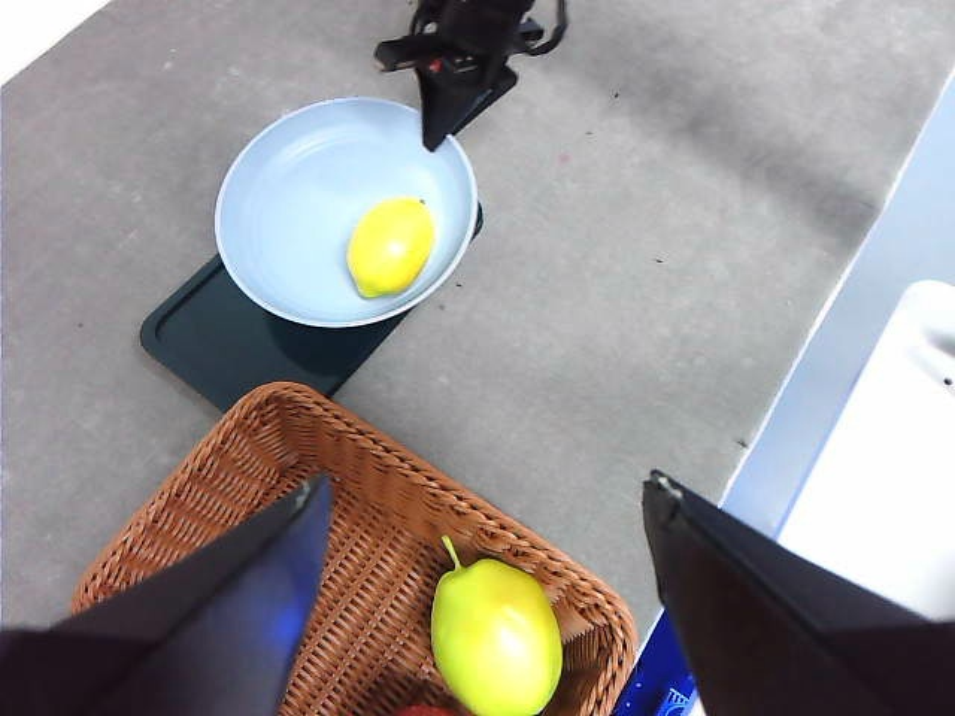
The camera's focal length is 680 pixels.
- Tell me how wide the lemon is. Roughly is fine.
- ~7 centimetres
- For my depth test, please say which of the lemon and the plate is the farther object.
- the plate
